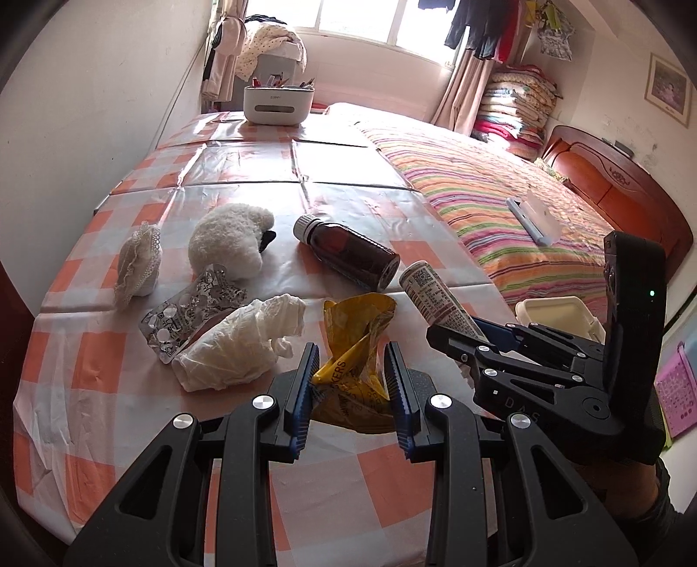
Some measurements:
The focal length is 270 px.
How far does the crumpled yellow wrapper at (354,348) lie from the point of view of this shot, in centimetres?
Answer: 10.8 centimetres
I want to know how far the crumpled yellow wrapper at (354,348) is from the surface at (204,272). Measure in centimetres.
Answer: 15.3 centimetres
What depth would a depth sensor at the camera report for the surface at (327,487), in centimetres?
Answer: 13.2 centimetres
Compare the surface at (489,117) with the surface at (337,158): which one is closer to the camera?
Answer: the surface at (337,158)
